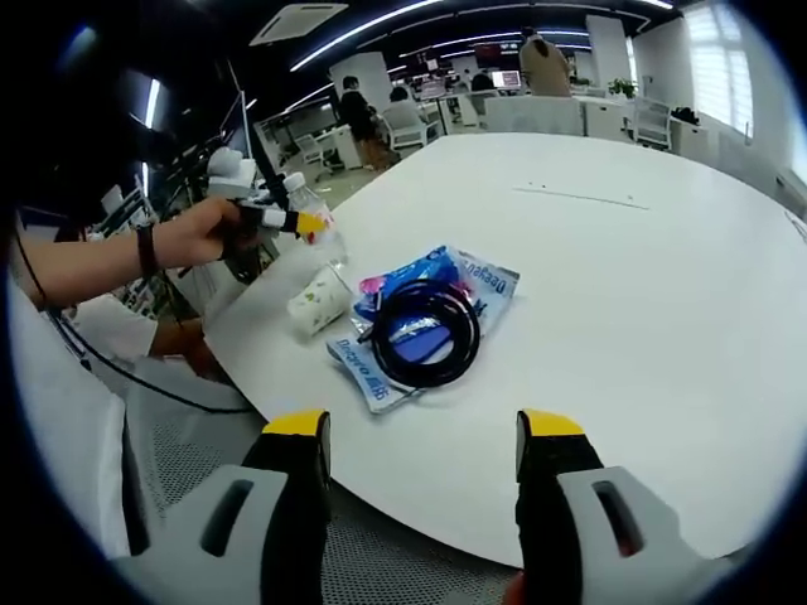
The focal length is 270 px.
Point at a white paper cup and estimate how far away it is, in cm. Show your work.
Location: (325, 296)
Edges: (305, 289), (335, 318)
Apparent size = √((335 − 305)² + (318 − 289)²) = 42 px
Physical size ≈ 5.3 cm
Depth = focal length × physical size ÷ apparent size = 270 × 5.3 ÷ 42 = 34.1 cm
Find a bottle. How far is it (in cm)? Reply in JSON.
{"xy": [304, 201], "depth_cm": 35.6}
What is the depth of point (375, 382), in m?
0.251
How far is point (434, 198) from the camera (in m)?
0.555
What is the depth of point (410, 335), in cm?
28.0
